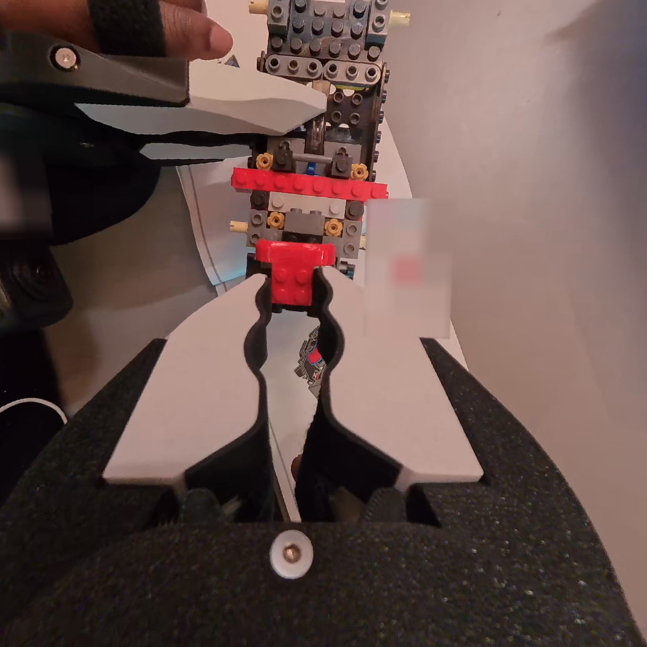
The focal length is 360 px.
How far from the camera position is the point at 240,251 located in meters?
0.212

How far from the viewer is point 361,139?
0.506ft

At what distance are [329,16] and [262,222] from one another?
0.298 feet

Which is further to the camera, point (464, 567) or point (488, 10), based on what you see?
point (488, 10)

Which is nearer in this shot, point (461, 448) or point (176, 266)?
point (461, 448)

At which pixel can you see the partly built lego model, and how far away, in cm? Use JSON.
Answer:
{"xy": [317, 134], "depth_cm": 14.8}

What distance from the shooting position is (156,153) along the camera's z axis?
0.169 metres

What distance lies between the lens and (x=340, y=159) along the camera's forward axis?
144mm

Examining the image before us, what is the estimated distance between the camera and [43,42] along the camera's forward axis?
100 mm

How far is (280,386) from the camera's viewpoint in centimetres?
22.2

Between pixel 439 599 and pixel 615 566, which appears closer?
pixel 439 599

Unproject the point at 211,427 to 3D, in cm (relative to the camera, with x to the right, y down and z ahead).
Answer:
(-2.2, 2.0, 7.1)

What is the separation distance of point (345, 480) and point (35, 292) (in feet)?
0.513

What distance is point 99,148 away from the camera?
0.153m

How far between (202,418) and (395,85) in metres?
0.220

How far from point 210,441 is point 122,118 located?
12.6cm

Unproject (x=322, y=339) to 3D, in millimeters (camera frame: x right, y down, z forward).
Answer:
(-1, 4, 107)

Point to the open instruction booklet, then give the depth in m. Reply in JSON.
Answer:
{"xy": [207, 218], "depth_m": 0.215}

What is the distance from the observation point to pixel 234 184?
5.73 inches
